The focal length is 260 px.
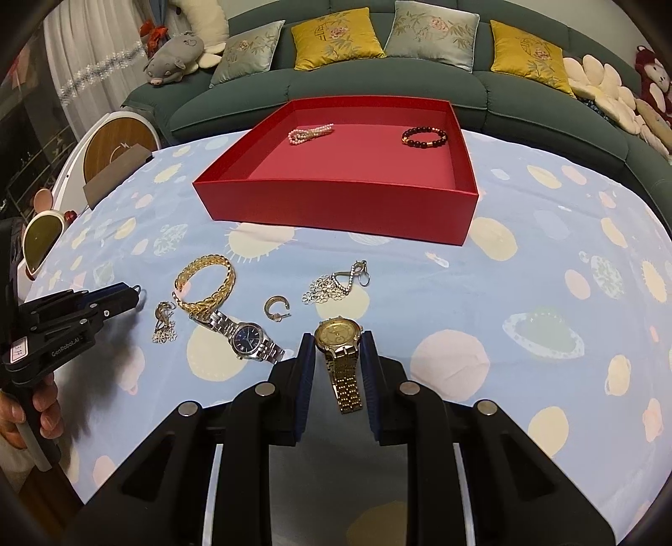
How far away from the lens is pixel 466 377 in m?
0.126

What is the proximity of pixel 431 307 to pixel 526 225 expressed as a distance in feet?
0.444

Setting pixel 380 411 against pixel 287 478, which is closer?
pixel 380 411

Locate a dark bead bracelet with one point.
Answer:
(423,137)

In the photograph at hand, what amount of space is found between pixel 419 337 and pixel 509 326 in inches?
2.47

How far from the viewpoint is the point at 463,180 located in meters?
0.189

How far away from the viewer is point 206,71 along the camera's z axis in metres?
1.040

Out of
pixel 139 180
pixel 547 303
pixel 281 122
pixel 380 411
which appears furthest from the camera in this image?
pixel 139 180

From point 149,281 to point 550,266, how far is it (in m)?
0.364

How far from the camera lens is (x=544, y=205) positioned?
200 millimetres

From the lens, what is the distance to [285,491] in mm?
99

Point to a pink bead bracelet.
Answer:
(309,134)

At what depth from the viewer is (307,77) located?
0.774 m

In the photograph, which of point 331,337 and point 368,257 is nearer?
point 331,337

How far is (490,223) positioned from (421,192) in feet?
0.287

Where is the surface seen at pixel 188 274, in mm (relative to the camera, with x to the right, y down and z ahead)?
(-131, 2, 203)

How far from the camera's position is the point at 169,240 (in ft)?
0.784

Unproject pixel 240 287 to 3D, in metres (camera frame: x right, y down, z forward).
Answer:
(-0.072, 0.012, 0.187)

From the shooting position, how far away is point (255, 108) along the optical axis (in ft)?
2.709

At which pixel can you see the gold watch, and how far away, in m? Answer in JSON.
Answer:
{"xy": [338, 336], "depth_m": 0.121}
